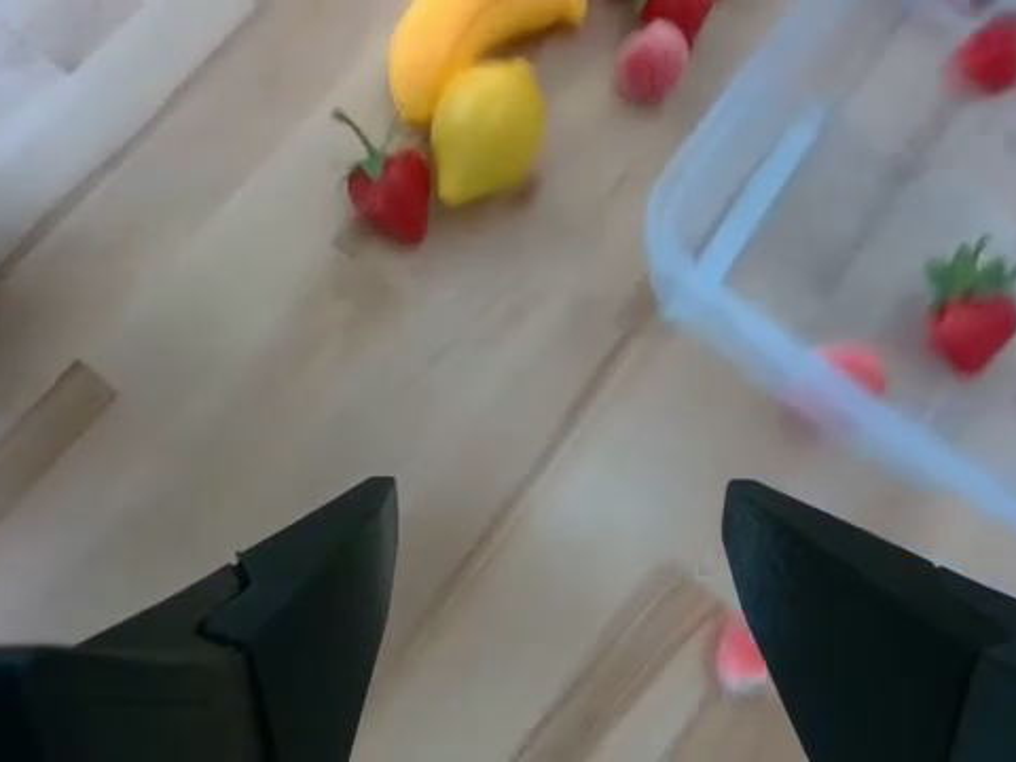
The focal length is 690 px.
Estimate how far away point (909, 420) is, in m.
0.278
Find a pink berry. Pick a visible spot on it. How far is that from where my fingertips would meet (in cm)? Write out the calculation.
Where the fingertips would meet: at (564, 507), depth: about 11.0 cm
Pink berry: at (652, 56), depth: about 27.8 cm
Ahead = object depth - fingertip depth = 27.8 - 11.0 = 16.8 cm
Right of the fingertips: about 5.2 cm
Down from the fingertips: about -15.4 cm
Distance = sqrt(ahead^2 + right^2 + down^2) = sqrt(16.8^2 + 5.2^2 + (-15.4)^2) = 23.4 cm
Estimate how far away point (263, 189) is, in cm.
27.8
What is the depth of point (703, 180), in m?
0.294
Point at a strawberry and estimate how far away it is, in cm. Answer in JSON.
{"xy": [976, 314], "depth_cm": 25.9}
